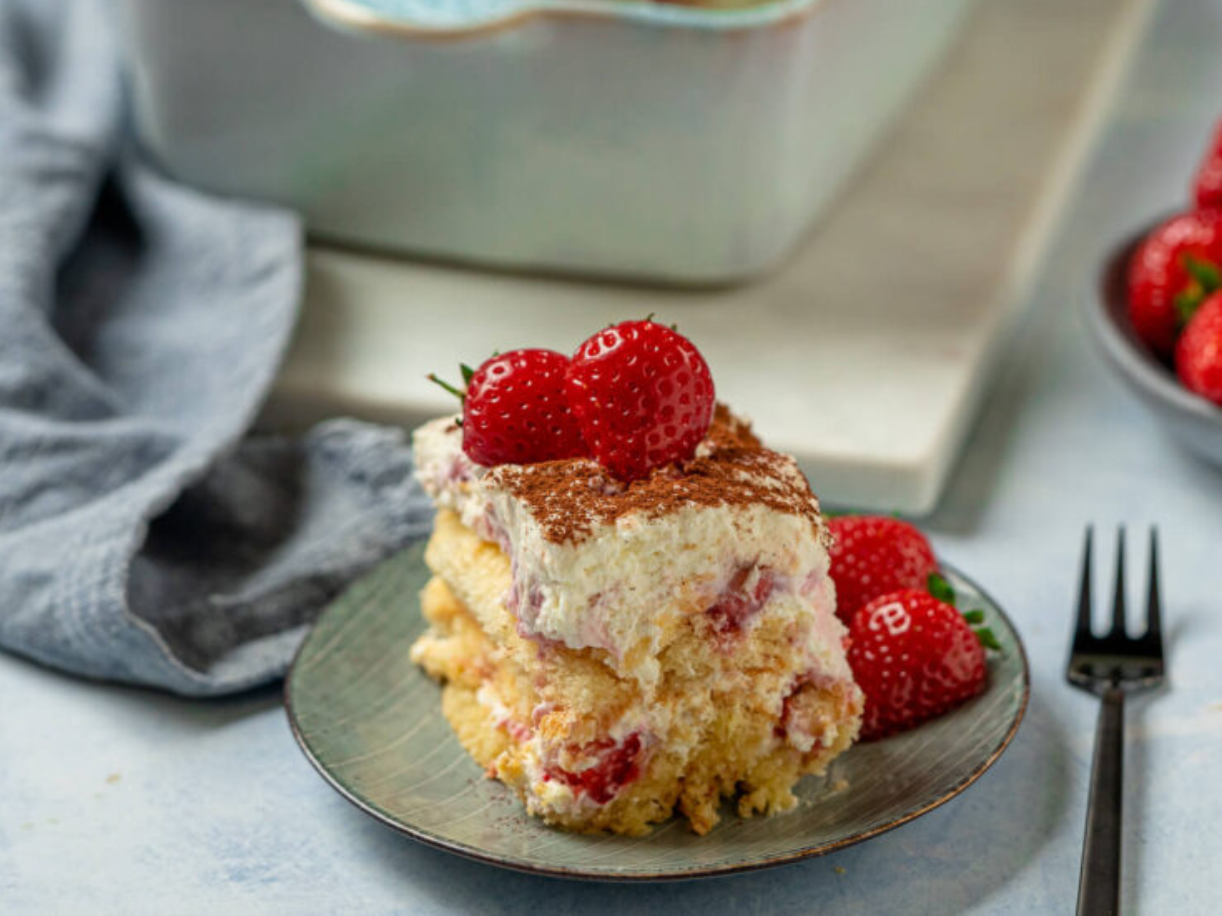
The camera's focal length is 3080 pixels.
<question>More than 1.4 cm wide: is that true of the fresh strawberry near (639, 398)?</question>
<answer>yes</answer>
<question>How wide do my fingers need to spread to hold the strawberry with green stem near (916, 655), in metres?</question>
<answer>~0.031 m</answer>
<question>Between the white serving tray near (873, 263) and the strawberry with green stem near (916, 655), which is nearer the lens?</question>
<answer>the strawberry with green stem</answer>
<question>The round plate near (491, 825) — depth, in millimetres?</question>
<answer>~663 mm</answer>
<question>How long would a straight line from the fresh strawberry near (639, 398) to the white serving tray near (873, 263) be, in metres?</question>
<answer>~0.269 m</answer>
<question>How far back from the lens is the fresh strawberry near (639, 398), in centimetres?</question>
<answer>~65.2 cm</answer>
